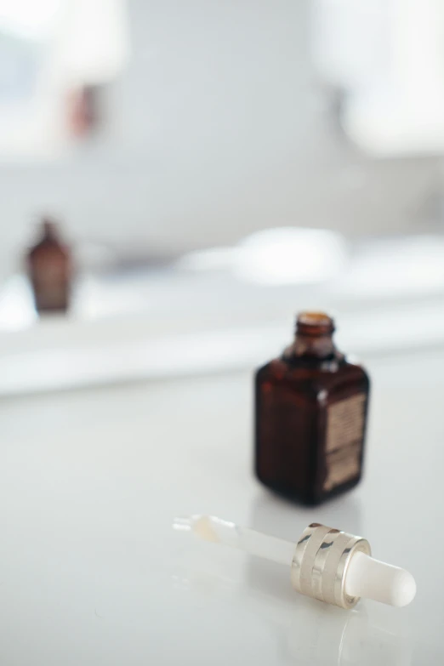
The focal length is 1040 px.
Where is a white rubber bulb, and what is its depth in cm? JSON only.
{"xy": [378, 581], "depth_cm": 36.4}
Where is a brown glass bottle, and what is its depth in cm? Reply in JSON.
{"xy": [310, 416], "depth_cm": 41.8}
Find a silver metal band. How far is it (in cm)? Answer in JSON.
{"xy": [325, 564], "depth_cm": 36.9}
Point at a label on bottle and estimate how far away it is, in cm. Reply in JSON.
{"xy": [344, 440], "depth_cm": 43.2}
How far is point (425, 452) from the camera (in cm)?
48.6
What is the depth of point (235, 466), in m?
0.47
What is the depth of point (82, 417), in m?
0.53
